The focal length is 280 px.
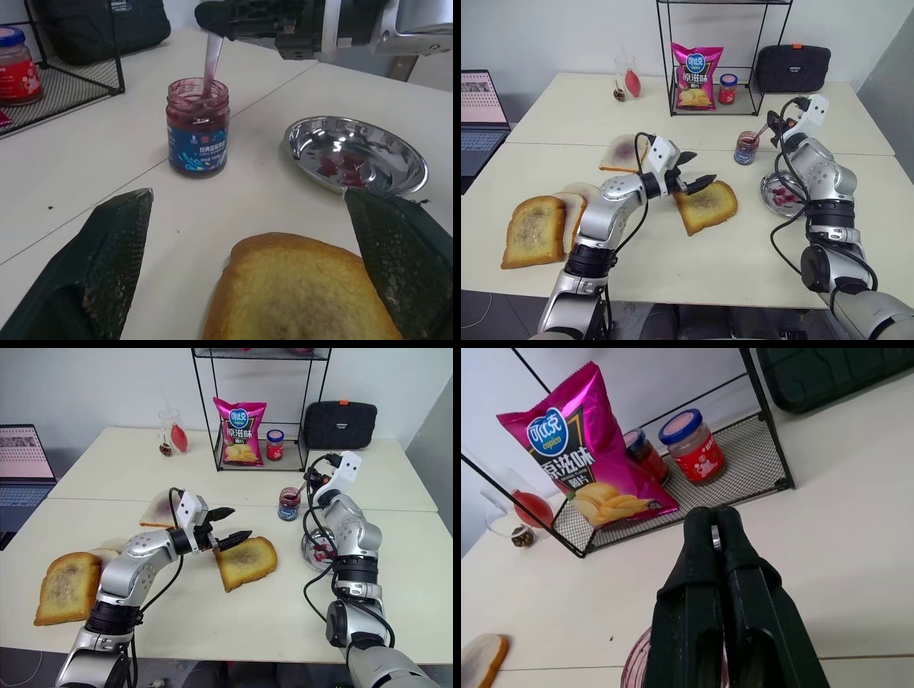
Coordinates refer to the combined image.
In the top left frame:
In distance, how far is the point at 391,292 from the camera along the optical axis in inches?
2.94

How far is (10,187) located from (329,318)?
0.274 meters

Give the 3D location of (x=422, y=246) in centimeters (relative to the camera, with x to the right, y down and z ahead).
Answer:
(4.4, 1.7, 6.3)

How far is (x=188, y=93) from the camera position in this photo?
0.245 m

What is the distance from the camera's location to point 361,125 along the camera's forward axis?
326 mm

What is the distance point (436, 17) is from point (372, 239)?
16.7cm

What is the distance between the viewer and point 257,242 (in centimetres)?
19.1

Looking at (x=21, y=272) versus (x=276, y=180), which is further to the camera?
(x=276, y=180)

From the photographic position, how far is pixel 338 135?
331 millimetres

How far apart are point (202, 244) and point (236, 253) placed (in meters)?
0.038

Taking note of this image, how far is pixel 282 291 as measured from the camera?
0.162 m

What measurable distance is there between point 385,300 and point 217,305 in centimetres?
9.9

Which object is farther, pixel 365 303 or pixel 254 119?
pixel 254 119

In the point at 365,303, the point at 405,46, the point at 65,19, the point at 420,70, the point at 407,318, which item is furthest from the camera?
the point at 420,70

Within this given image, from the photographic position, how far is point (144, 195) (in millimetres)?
93

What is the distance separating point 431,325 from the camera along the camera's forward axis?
62mm

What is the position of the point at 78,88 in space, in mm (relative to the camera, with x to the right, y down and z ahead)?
(-225, -126, 425)
